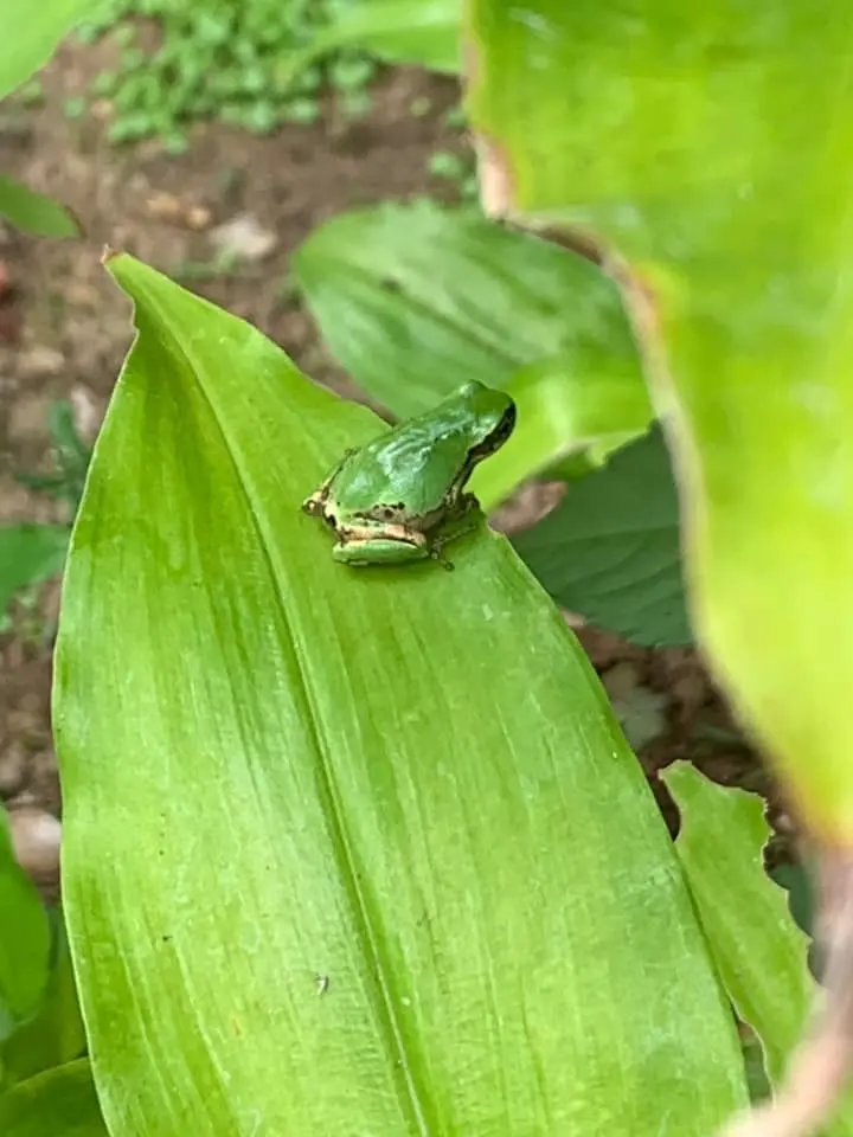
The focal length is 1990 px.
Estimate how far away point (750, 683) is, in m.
0.150
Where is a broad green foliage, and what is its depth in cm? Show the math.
Pixel: (478, 329)
Opposite edges: (307, 241), (648, 418)
Span in the image = √((648 - 307)² + (418 - 241)²) = 384 px
True span ≈ 6.8 cm
Depth = focal length × true span / span in the image = 1990 × 6.8 / 384 = 35.2 cm
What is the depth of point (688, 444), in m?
0.156
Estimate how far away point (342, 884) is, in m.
0.220
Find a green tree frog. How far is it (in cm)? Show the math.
Pixel: (414, 481)
Opposite edges: (333, 552), (508, 396)
Span in the image = √((508 - 333)² + (552 - 396)²) = 234 px
True span ≈ 3.1 cm
Depth = focal length × true span / span in the image = 1990 × 3.1 / 234 = 26.4 cm
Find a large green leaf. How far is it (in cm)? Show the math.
Pixel: (743, 910)
Opposite edges: (688, 763), (783, 1068)
Span in the image = √((783 - 688)² + (1068 - 763)²) = 319 px
True span ≈ 4.0 cm
Depth = focal length × true span / span in the image = 1990 × 4.0 / 319 = 25.0 cm
